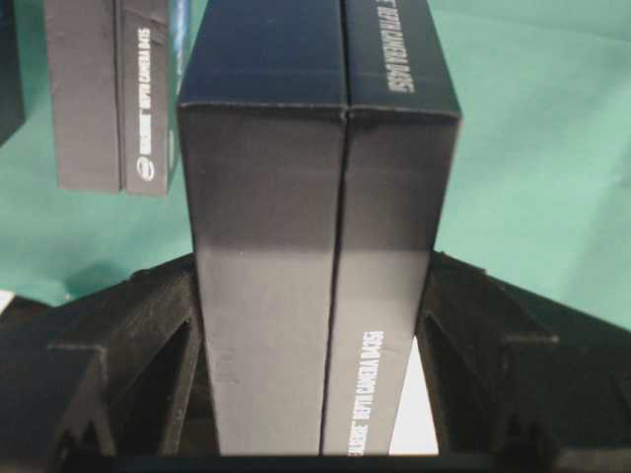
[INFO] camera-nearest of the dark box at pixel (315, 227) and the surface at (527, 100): the dark box at pixel (315, 227)
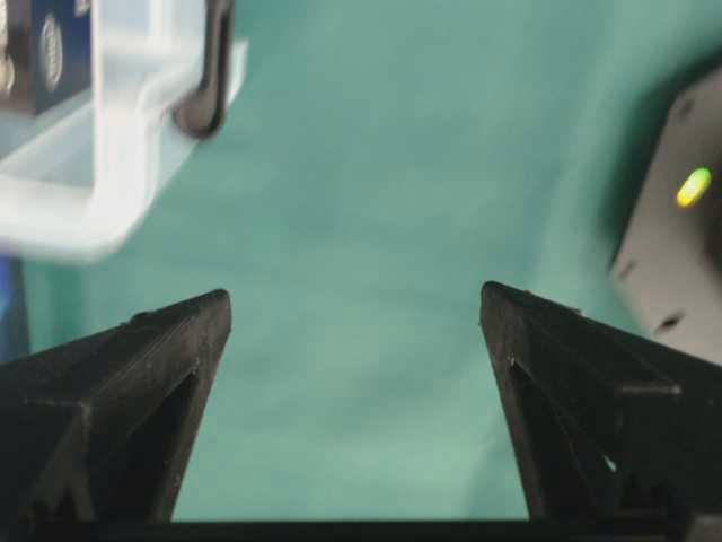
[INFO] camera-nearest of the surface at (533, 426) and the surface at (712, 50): the surface at (533, 426)
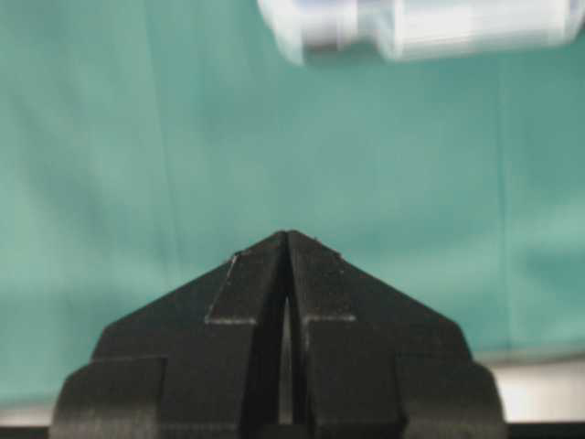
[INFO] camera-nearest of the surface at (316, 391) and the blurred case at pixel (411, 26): the surface at (316, 391)
